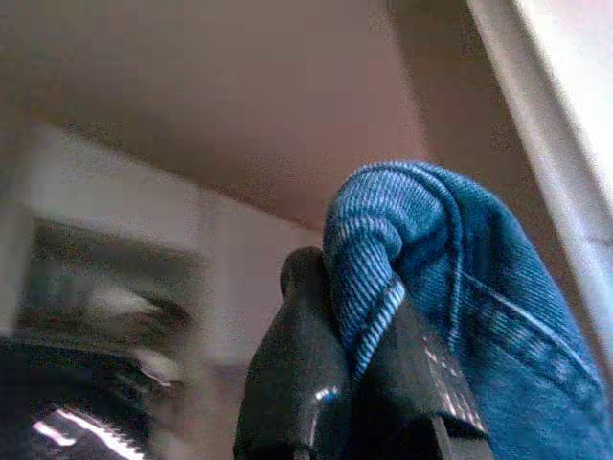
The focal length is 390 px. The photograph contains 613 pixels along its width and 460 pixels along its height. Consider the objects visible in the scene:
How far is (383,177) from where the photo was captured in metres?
0.084

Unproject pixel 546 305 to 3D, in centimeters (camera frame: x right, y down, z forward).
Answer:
(5.3, 1.7, 8.7)

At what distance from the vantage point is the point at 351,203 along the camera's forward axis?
77 millimetres

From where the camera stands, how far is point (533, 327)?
8.5cm

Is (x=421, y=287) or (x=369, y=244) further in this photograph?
(x=421, y=287)

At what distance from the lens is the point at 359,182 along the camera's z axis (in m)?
0.083

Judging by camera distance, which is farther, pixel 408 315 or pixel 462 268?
pixel 462 268

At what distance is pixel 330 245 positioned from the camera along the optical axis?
0.241ft

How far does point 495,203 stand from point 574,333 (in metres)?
0.033

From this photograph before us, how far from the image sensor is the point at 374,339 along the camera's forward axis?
61mm

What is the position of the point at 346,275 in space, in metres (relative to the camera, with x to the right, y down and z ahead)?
(0.006, 0.008, 0.066)

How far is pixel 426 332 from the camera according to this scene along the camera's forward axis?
0.063 meters

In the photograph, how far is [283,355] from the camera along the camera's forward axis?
0.201 ft

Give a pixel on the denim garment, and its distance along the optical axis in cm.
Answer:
[450, 278], 9.4 cm

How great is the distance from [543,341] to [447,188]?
3.9cm

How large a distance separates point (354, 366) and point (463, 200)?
51mm

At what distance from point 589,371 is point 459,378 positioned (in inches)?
1.75

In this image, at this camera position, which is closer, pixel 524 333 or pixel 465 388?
pixel 465 388
